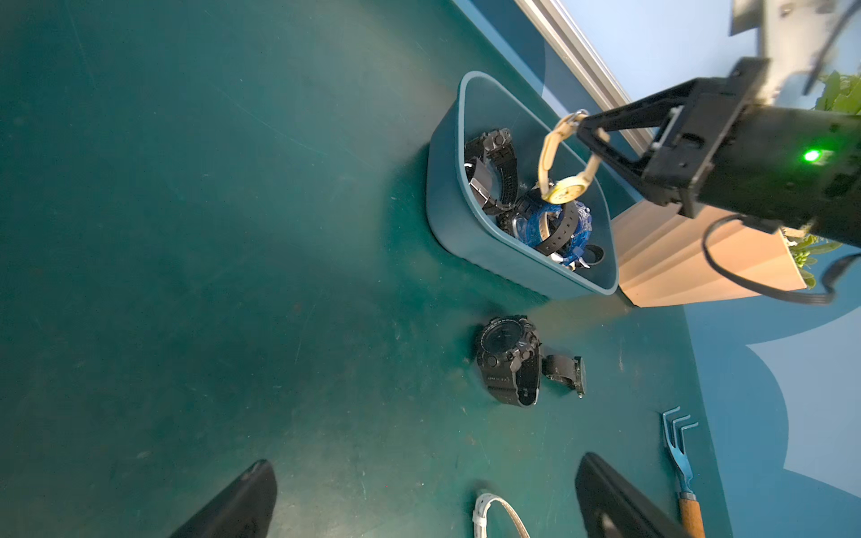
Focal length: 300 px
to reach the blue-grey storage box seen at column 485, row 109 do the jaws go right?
yes
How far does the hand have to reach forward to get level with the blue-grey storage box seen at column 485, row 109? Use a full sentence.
The forward distance from the fingertips along the tool axis to the blue-grey storage box seen at column 485, row 109 is 0.275 m.
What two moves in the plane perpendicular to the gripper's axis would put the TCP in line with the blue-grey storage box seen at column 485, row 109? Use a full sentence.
In the gripper's own frame, pointing the fingers straight at the blue-grey storage box seen at column 485, row 109 calls for a shift of 0.059 m right and 0.096 m up.
